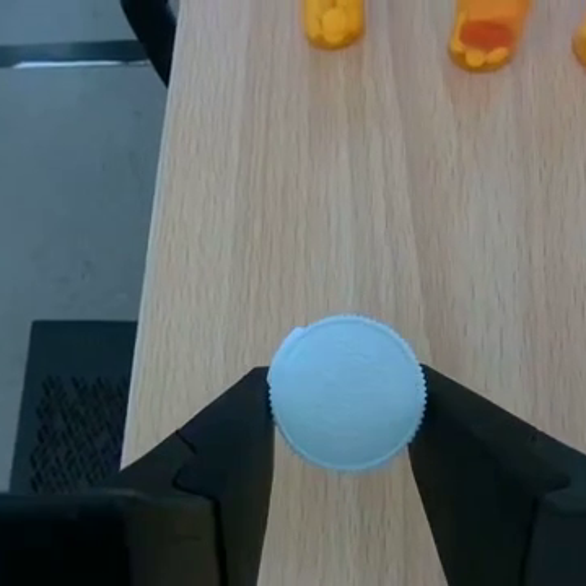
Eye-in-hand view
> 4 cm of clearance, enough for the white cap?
Yes
